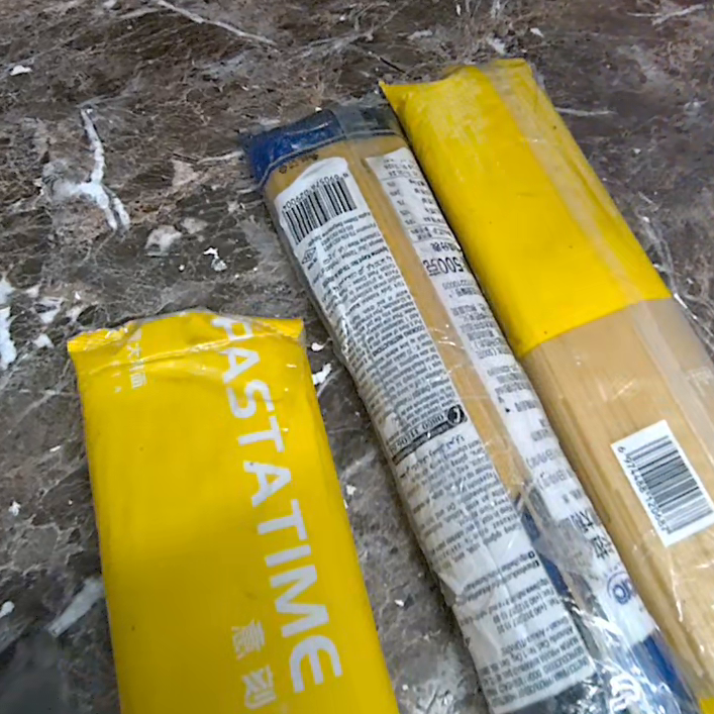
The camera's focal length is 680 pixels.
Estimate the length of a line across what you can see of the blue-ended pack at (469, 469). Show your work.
Real size ≈ 6.1 cm
Opposite edges: (401, 498), (553, 434)
Apparent size = √((553 − 401)² + (498 − 434)²) = 165 px
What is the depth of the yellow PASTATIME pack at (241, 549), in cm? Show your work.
Real size ≈ 8.0 cm
Opposite edges: (106, 584), (347, 523)
Apparent size = √((347 − 106)² + (584 − 523)²) = 249 px
Depth = focal length × real size / apparent size = 680 × 8.0 / 249 = 21.8 cm
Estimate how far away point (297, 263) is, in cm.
30.1
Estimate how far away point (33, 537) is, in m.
0.24
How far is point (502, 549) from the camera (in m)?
0.23
